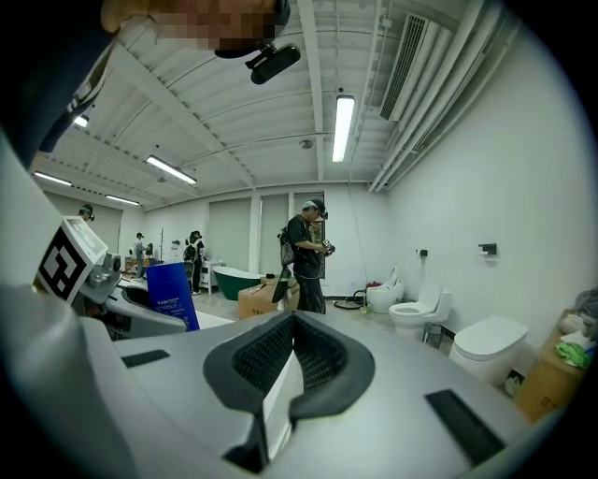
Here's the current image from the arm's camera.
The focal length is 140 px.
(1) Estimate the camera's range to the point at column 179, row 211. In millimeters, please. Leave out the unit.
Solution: 3709
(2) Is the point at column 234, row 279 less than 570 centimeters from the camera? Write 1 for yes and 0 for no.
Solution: 1
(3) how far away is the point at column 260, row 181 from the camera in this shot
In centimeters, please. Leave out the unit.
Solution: 321.3
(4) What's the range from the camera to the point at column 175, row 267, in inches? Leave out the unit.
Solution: 5.5
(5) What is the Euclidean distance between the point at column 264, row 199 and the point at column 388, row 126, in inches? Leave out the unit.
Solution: 118.6
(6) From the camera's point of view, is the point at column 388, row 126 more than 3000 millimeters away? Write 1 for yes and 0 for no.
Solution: 0
